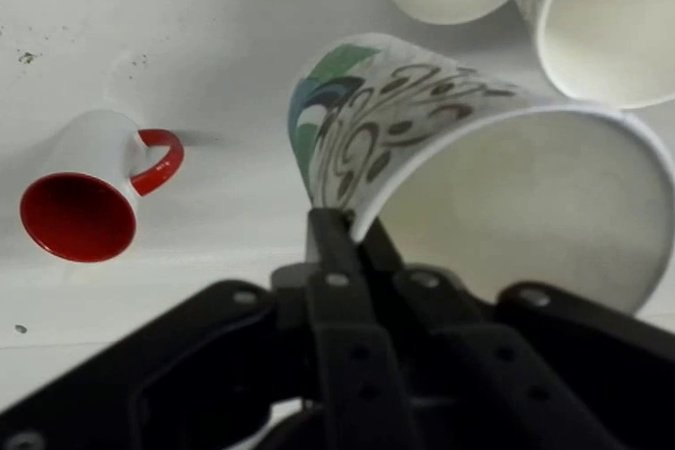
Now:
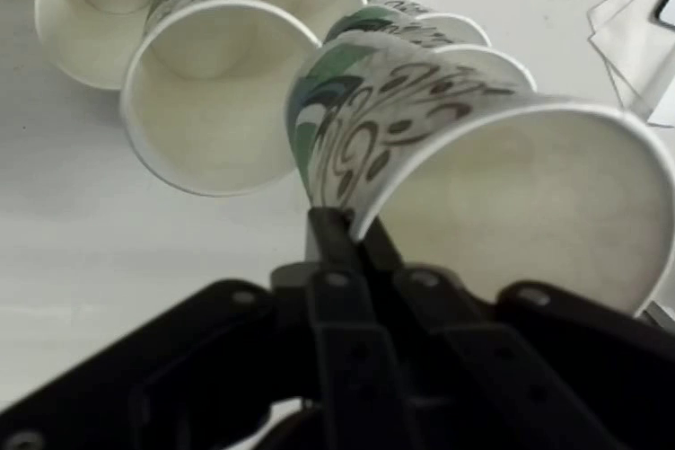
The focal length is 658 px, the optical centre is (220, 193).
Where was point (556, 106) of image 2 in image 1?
moved
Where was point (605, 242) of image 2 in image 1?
moved
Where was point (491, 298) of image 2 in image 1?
on the gripper
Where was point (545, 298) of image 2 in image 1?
on the gripper
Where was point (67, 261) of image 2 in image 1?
hidden
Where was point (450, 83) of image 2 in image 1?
moved
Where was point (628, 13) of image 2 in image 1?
out of view
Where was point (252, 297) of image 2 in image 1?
on the gripper
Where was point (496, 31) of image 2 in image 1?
out of view
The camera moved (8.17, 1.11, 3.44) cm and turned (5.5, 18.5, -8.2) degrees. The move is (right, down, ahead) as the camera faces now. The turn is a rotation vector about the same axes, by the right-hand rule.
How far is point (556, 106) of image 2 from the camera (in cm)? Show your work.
Match in image 1: it moved, so can't triangulate
Estimated depth ~ 14.1 cm
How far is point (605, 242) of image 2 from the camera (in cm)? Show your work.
Match in image 1: it moved, so can't triangulate
Estimated depth ~ 17.4 cm
